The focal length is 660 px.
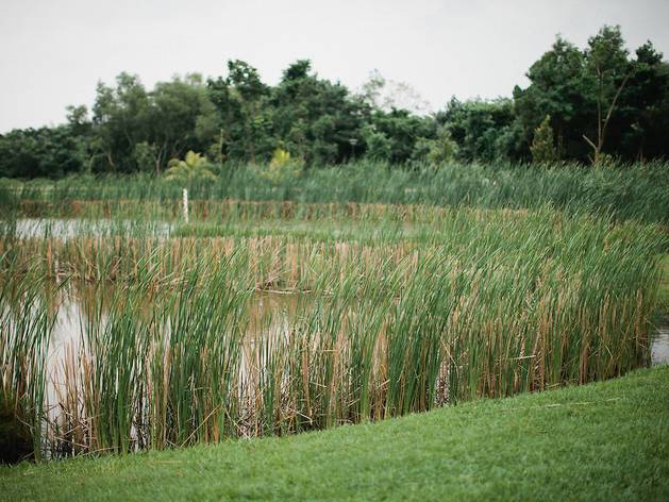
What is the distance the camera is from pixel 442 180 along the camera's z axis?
13.2 m

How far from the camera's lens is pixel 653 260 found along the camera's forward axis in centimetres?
634

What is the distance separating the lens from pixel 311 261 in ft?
20.8

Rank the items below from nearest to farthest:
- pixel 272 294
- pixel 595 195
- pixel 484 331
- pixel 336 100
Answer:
pixel 484 331 → pixel 272 294 → pixel 595 195 → pixel 336 100

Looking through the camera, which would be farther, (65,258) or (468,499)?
(65,258)

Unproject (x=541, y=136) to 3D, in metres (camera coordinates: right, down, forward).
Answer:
(7.04, -3.88, 22.26)

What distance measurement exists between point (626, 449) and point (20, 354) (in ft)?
11.4

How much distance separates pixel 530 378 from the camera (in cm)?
496

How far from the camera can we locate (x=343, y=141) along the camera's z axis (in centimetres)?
3084

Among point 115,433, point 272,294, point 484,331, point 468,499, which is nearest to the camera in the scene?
point 468,499

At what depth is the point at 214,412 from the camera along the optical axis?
3.98 meters

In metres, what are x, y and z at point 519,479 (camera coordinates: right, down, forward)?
(0.86, 1.06, 3.06)

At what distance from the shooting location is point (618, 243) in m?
5.93

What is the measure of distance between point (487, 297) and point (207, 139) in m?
30.6

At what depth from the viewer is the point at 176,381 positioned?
3.98 meters

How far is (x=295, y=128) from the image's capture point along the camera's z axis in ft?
92.4

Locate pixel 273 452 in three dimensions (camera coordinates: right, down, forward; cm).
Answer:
(-33, 108, 353)

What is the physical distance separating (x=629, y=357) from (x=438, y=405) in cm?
191

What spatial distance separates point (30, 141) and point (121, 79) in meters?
7.23

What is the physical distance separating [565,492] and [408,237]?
5.55m

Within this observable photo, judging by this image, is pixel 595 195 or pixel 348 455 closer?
pixel 348 455

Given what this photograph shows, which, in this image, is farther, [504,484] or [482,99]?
[482,99]

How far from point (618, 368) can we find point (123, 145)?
33720mm
